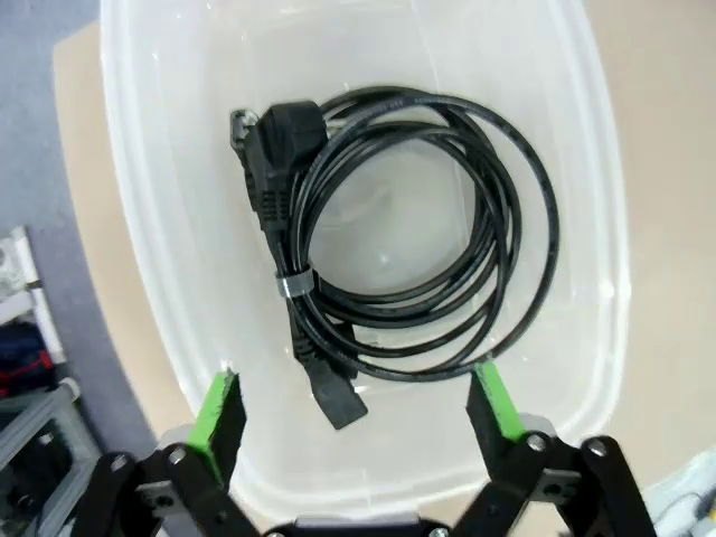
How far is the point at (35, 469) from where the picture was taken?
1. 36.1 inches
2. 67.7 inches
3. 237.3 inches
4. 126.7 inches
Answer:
1
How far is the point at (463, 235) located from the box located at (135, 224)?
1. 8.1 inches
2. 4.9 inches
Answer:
1
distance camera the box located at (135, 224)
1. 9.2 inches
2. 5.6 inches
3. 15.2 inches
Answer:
2
